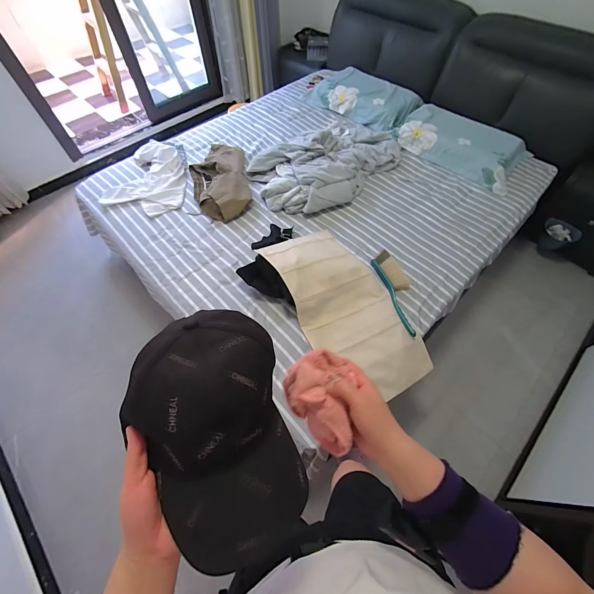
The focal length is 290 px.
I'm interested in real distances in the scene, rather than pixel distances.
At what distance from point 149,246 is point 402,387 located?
117.1 centimetres

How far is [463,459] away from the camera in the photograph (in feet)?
4.152

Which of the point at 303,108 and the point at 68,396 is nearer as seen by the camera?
the point at 68,396

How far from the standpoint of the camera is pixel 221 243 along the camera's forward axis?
4.317ft

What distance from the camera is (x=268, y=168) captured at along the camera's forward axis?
1.546 metres

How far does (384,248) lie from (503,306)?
3.397 ft

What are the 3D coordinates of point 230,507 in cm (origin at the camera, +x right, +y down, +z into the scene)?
(-6.0, 19.1, 26.5)

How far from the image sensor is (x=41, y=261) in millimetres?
1744

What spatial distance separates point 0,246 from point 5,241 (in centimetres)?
4.1

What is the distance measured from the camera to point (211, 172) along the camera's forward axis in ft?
5.007

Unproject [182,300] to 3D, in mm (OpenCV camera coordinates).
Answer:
(-450, 15, 1146)

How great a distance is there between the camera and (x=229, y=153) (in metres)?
1.605

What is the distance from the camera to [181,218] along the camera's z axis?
4.535 ft

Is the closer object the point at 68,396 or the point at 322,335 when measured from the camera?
the point at 322,335

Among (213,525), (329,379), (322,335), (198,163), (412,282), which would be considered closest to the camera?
(213,525)

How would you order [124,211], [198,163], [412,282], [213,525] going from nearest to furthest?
[213,525], [412,282], [124,211], [198,163]

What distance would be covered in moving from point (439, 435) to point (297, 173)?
54.96 inches

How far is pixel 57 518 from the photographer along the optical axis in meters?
1.297

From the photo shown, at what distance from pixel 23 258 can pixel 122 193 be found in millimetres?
888

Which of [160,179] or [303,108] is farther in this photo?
[303,108]

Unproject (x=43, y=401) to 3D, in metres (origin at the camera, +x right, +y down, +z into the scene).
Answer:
(-1.274, 0.524, 1.470)

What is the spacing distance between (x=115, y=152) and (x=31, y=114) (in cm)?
51.1

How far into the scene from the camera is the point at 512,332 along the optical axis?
1703 mm
